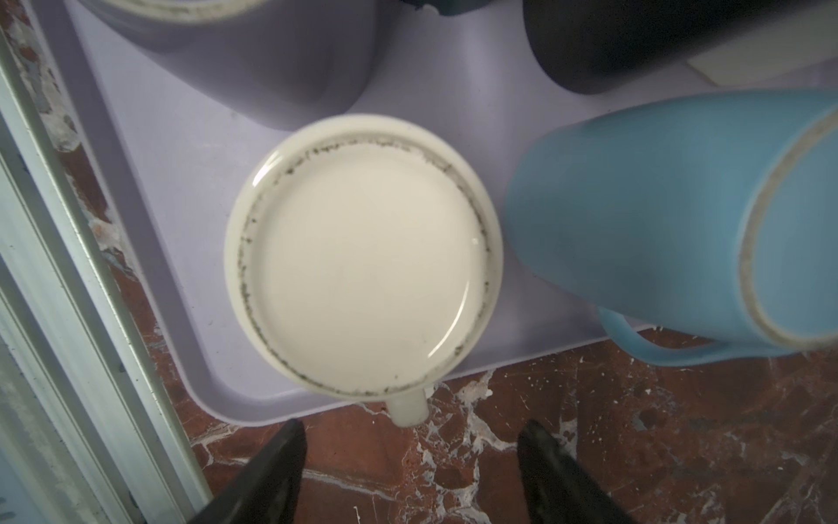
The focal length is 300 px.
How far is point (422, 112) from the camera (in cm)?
15.0
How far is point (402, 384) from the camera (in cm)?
9.4
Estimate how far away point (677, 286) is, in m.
0.081
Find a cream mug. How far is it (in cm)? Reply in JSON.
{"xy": [362, 253], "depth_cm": 8.4}
